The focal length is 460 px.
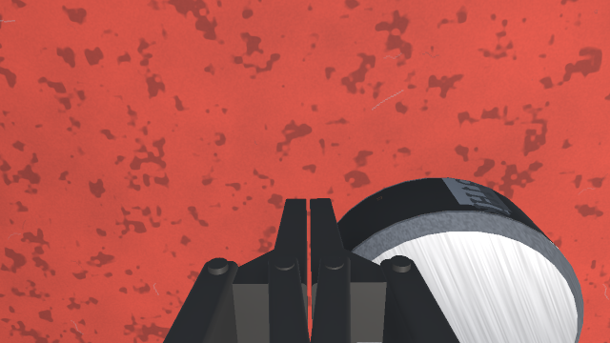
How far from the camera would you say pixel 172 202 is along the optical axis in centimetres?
16.8

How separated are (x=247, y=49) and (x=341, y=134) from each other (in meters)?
0.04

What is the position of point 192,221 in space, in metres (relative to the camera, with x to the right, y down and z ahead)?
(-0.042, 0.018, 0.170)

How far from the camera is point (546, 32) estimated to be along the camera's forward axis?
0.473 ft

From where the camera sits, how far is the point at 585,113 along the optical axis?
15.3cm

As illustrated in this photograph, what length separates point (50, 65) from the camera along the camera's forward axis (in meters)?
0.15

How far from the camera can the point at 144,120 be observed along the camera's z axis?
15.7 centimetres

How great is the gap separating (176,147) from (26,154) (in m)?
0.05

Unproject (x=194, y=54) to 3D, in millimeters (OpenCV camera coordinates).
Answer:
(-35, -38, 149)

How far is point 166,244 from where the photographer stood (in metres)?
0.17

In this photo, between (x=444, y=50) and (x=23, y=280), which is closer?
(x=444, y=50)

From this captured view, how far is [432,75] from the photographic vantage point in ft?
0.49

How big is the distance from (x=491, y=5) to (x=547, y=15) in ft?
0.06

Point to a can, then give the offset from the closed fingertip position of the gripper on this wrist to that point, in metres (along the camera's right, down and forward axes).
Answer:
(473,259), offset (0.048, 0.009, -0.010)

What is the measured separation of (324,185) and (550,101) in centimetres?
8.0

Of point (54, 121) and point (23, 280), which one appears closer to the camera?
point (54, 121)

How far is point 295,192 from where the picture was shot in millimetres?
165

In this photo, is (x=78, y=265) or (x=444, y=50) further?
(x=78, y=265)
